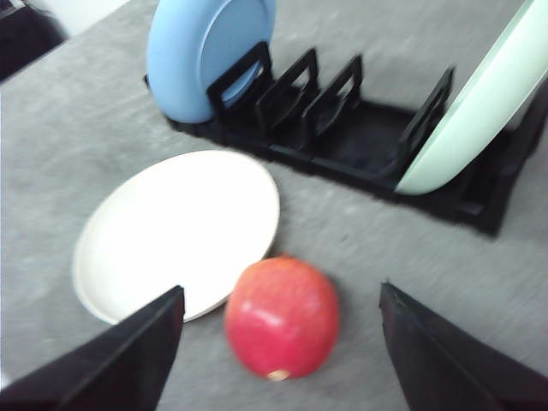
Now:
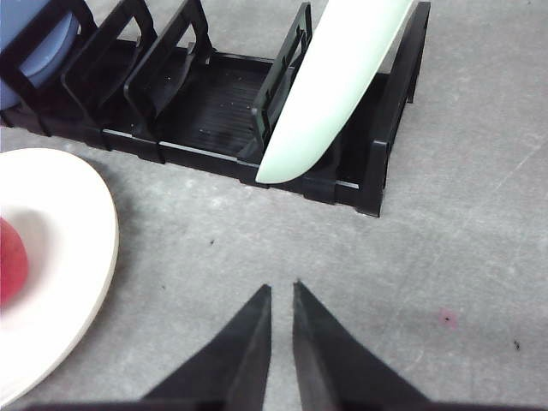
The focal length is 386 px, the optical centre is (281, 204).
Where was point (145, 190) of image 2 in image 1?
[294, 193]
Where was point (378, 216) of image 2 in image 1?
[495, 239]
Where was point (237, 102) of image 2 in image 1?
[375, 138]
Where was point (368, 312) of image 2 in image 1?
[478, 314]
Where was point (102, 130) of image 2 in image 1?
[269, 146]
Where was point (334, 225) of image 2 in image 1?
[452, 242]
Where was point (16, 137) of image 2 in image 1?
[201, 144]
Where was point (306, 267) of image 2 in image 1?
[423, 270]
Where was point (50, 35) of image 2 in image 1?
[242, 75]
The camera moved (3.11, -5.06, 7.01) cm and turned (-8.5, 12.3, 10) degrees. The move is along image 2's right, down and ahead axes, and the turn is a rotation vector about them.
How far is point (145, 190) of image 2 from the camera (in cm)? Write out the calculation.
In image 1: (294, 193)
Lens distortion: small
Corrected for the turn = (294, 193) rotated by (8.5, -12.3, -10) degrees = (203, 140)
Parallax in x = 203 - 145 = 58 px
Pixels from centre = 203 - 281 = -78 px
Depth = (focal length * move right - pixels from centre * move ahead) / parallax = (386 * 3.11 - (-78) * 7.01) / 58 = (1200.46 - (-546.78)) / 58 = 1747.24 / 58 = 30.1 cm
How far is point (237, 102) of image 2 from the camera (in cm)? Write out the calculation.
In image 1: (375, 138)
Lens distortion: small
Corrected for the turn = (375, 138) rotated by (8.5, -12.3, -10) degrees = (275, 71)
Parallax in x = 275 - 237 = 38 px
Pixels from centre = 275 - 281 = -6 px
Depth = (focal length * move right - pixels from centre * move ahead) / parallax = (386 * 3.11 - (-6) * 7.01) / 38 = (1200.46 - (-42.06)) / 38 = 1242.52 / 38 = 32.7 cm
